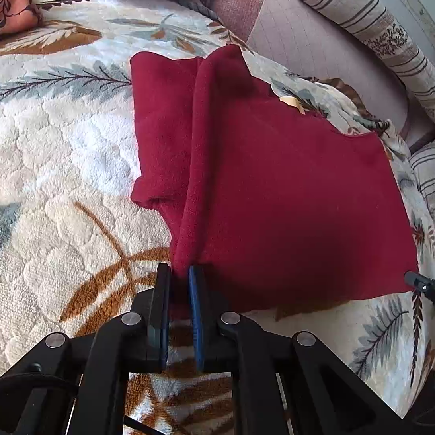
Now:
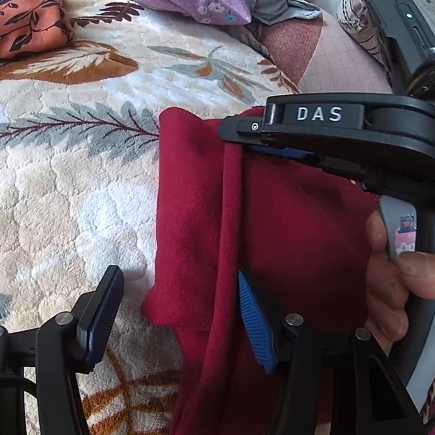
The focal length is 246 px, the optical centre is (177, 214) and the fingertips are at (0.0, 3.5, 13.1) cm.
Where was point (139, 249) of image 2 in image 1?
[122, 157]
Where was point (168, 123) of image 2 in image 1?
[139, 63]
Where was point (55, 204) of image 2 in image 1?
[51, 133]
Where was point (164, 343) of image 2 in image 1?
[153, 225]
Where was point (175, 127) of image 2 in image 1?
[145, 65]
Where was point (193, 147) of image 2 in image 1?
[163, 77]
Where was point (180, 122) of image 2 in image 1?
[150, 61]
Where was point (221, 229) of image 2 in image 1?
[193, 128]
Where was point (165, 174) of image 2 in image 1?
[140, 99]
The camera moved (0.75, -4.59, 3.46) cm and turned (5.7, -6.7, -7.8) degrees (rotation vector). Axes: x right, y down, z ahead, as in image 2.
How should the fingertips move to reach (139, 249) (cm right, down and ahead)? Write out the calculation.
Match in image 1: (122, 157)
Lens distortion: small
Corrected for the turn = (122, 157) rotated by (-5.7, 6.7, 7.8) degrees = (159, 178)
Disparity in y = 178 - 249 = -71 px
Pixels from centre = 178 - 214 = -36 px
Depth = (focal length * move down - pixels from centre * move ahead) / disparity = (246 * (-4.59) - (-36) * 3.46) / (-71) = (-1129.14 - (-124.56)) / (-71) = -1004.58 / (-71) = 14.1 cm
Right of the camera = (x - centre x) * depth / focal length = (139 - 177) * 14.1 / 246 = -2.2 cm
Down from the camera = (y - centre y) * depth / focal length = (249 - 214) * 14.1 / 246 = 2.0 cm
From the fingertips = (right, down, depth) - fingertips = (-2.2, 2.0, 14.1) - (0.0, 3.5, 13.1) = (-2.2, -1.5, 1.0) cm
Between the fingers? maybe
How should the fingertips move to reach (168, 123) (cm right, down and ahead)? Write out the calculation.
Match in image 1: (139, 63)
Lens distortion: too large to triangulate
Depth ~ 16.1 cm
Right of the camera ~ -0.6 cm
Down from the camera ~ -6.3 cm
From the fingertips = (right, down, depth) - fingertips = (-0.6, -6.3, 16.1) - (0.0, 3.5, 13.1) = (-0.6, -9.8, 3.0) cm
Between the fingers? no
